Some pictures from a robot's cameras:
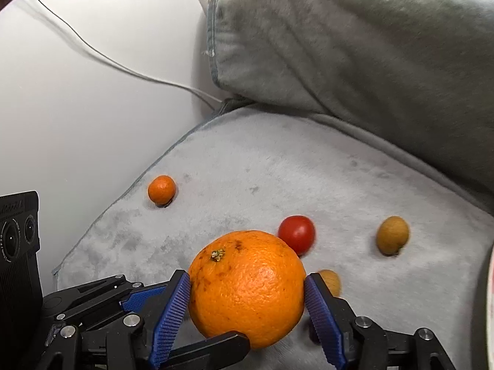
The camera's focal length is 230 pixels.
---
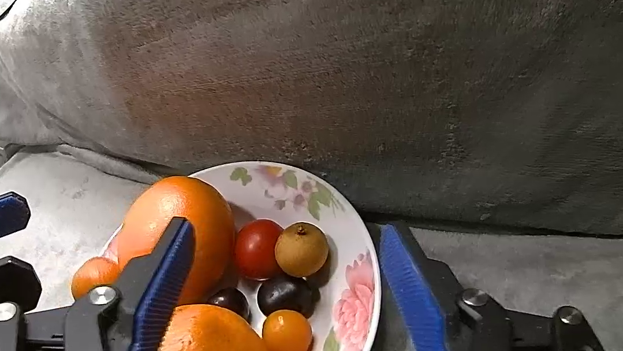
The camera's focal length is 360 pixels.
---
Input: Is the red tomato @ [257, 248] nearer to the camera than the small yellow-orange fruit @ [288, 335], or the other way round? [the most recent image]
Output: the small yellow-orange fruit
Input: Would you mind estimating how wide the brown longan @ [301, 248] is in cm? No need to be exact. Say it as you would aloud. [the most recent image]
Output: three centimetres
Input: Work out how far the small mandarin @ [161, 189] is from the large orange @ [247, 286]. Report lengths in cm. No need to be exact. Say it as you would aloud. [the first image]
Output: twenty centimetres
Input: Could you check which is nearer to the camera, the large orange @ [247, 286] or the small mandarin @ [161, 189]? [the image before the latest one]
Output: the large orange
